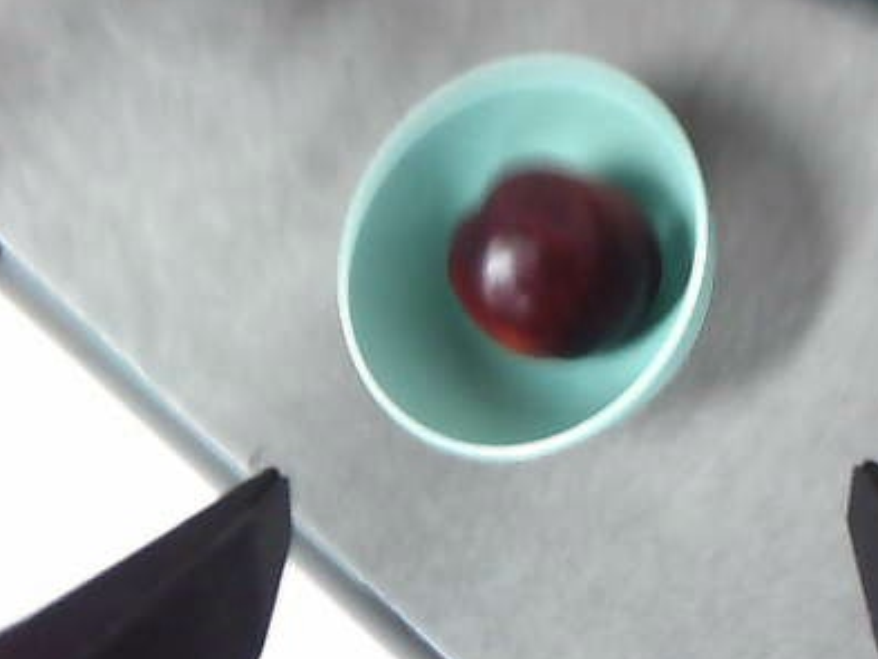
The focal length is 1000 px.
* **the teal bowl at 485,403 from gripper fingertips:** 19.3 cm
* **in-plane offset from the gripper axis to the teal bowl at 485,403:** 2.7 cm to the left and 8.4 cm down
